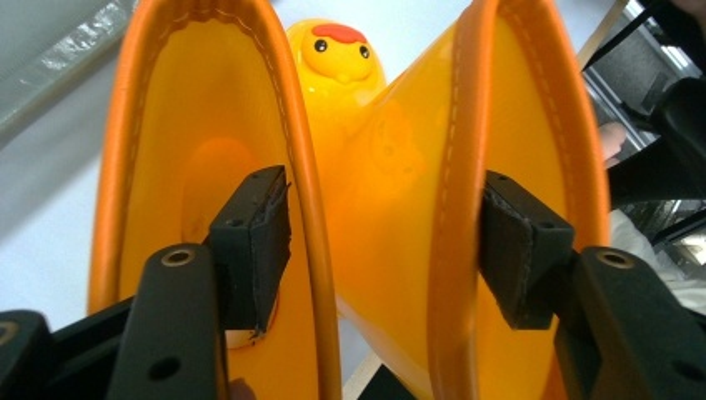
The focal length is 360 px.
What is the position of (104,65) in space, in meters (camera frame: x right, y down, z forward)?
(-0.163, -0.088, 0.234)

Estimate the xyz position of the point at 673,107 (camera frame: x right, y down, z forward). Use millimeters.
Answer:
(368, -107, 412)

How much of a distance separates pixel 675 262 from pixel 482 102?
5.396 feet

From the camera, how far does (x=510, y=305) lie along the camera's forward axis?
8.4cm

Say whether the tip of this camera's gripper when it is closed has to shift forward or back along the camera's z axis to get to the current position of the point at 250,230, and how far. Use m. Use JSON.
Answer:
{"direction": "back", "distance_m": 0.039}

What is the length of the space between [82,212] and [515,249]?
9.79 inches

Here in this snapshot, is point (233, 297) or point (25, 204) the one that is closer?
point (233, 297)

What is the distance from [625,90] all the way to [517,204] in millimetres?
1604

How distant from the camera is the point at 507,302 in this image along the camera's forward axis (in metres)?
0.085

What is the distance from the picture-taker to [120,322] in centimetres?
6.8

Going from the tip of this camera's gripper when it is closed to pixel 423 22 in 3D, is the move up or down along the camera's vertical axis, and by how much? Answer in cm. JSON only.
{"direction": "up", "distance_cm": 16.3}

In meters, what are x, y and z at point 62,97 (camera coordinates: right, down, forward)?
(-0.182, -0.065, 0.225)

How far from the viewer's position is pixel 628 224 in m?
0.450

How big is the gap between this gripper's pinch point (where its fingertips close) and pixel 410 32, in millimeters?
250

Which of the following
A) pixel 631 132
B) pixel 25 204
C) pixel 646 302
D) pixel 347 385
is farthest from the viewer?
pixel 631 132

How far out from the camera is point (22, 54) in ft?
0.721

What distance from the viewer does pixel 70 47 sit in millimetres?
228

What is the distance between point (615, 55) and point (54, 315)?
5.557 feet

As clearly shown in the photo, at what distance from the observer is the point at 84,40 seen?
0.756 feet

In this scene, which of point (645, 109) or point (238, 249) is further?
point (645, 109)

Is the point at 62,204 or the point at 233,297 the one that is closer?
the point at 233,297

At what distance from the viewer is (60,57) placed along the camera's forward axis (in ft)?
0.741

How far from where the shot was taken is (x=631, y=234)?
1.454 feet

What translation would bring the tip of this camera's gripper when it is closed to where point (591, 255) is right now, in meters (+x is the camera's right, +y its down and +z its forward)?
(0.039, 0.004, -0.041)

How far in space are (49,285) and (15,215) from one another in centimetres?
4.6

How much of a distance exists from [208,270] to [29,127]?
0.765 feet

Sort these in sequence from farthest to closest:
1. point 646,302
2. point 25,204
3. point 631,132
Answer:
point 631,132 → point 25,204 → point 646,302
